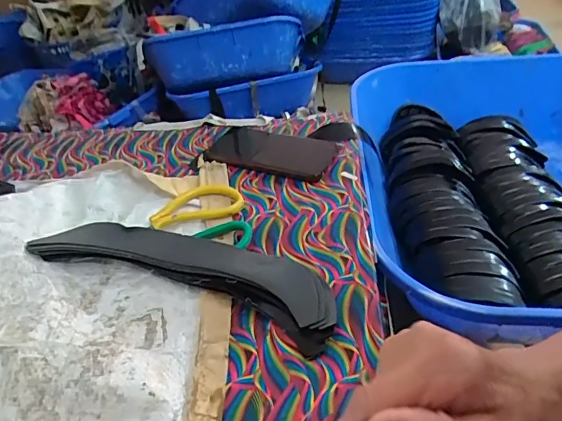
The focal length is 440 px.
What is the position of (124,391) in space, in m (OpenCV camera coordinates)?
(-0.116, 0.134, 0.328)

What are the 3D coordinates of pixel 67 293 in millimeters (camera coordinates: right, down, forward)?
(-198, 78, 410)

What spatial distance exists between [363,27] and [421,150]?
174.2 cm

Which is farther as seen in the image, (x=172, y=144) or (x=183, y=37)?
(x=183, y=37)

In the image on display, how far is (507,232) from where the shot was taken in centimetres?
63.4

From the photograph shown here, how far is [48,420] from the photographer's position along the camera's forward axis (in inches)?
12.82

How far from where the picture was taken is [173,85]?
74.61 inches

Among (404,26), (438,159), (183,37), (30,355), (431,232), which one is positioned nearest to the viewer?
(30,355)

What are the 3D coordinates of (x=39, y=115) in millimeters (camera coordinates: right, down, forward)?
(-1021, -403, 1870)

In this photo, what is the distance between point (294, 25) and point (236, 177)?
1.441 metres

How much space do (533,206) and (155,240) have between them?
1.802ft

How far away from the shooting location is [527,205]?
26.25 inches

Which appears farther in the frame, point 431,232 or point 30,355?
point 431,232

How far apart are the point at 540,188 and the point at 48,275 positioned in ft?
2.267

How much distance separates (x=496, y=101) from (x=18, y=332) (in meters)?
0.932

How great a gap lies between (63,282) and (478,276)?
1.596 feet

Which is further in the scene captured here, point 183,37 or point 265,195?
point 183,37

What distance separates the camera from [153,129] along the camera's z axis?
68.6 centimetres

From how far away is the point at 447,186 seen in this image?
720 millimetres

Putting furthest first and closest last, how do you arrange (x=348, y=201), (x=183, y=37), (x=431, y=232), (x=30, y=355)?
1. (x=183, y=37)
2. (x=431, y=232)
3. (x=348, y=201)
4. (x=30, y=355)

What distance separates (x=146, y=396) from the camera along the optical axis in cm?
32.8

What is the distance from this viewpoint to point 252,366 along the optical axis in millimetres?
353

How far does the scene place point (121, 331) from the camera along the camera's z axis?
0.389 metres
